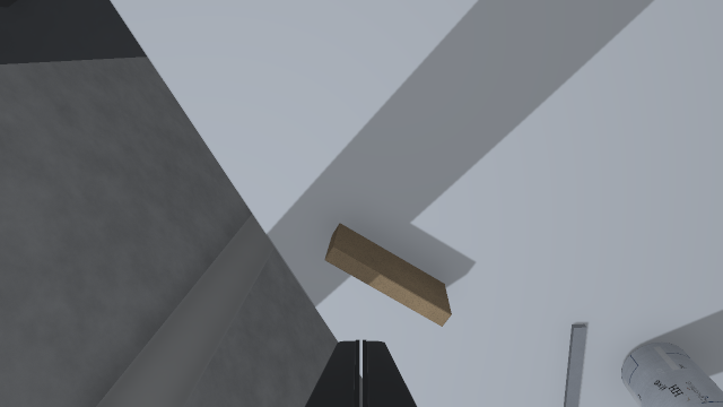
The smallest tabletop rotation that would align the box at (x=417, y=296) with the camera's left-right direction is 31 deg.
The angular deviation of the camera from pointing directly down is 19 deg.
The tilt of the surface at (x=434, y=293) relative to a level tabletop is 90 deg.
